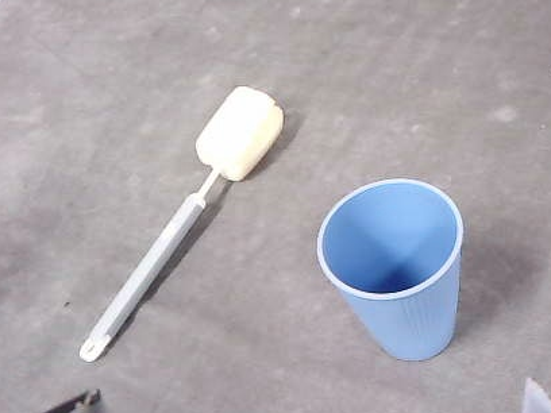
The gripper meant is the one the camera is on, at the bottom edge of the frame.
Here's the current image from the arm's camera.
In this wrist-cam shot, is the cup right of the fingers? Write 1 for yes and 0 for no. 1
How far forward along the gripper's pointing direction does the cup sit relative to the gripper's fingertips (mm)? 271 mm.
